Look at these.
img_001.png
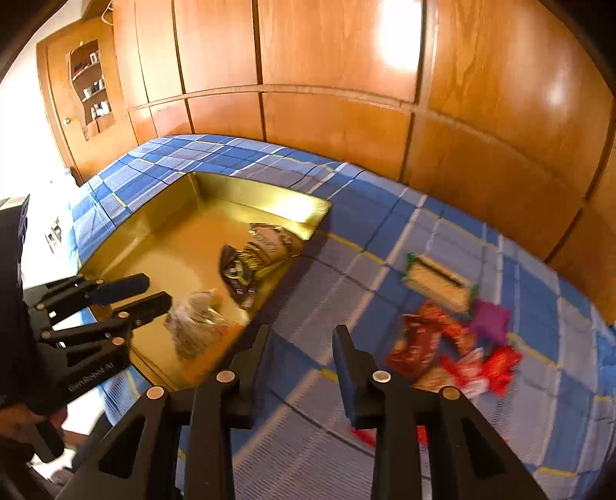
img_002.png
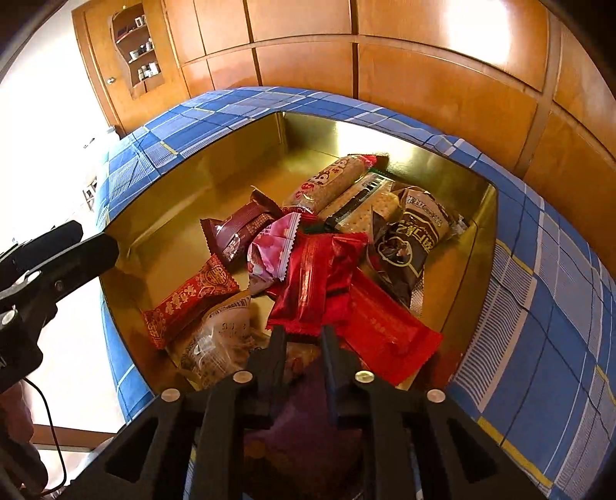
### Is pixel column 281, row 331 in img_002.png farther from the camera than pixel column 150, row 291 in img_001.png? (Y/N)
N

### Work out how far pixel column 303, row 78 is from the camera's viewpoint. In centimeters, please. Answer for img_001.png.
39.9

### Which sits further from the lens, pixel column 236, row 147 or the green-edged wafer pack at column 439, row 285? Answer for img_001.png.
pixel column 236, row 147

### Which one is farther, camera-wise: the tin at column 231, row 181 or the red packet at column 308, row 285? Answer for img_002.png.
tin

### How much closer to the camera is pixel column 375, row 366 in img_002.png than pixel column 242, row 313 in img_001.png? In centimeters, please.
12.9

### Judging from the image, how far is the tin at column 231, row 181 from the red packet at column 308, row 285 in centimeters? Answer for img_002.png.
18.9

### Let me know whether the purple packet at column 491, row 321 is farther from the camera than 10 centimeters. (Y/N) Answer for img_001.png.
Y

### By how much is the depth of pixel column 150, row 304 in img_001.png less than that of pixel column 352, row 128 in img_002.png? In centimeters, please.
7.3

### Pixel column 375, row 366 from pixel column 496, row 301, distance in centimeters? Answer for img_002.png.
13.1

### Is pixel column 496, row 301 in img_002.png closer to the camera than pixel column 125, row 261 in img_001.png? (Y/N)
Y

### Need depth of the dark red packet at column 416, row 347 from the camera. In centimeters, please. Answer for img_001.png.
20.1

